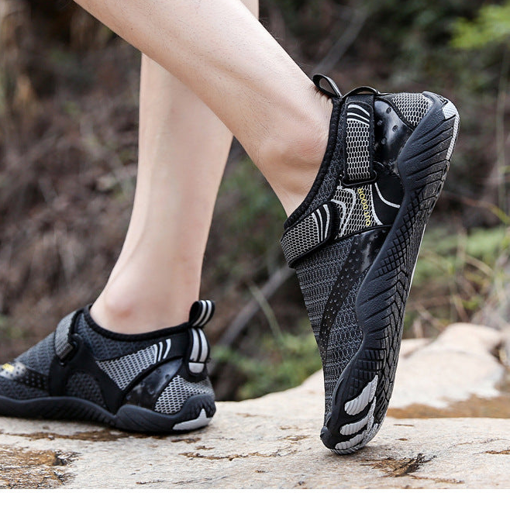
Q1. Checking: how far is the rubber outsole at 392,284 from the surface at 339,341?
A1. approx 5.6 centimetres

Q2. Depth of the surface at 194,234 minus depth of the shoe on foot at 367,245?
A2. It's 17.2 centimetres farther away.

Q3. Estimate depth: the rubber outsole at 392,284.
A3. 73.4 centimetres, roughly.

Q4. In this picture, how far from the camera is the surface at 339,341?
A4. I'd estimate 75.2 centimetres.

Q5. Estimate the distance from the camera to the surface at 332,102.
A5. Somewhere near 76.7 centimetres.

Q6. Camera distance of the surface at 312,275?
A6. Its depth is about 77.4 centimetres.

Q7. Estimate the distance that separates the surface at 194,234 and the shoe on foot at 367,245.
A7. Looks like 21.0 centimetres.

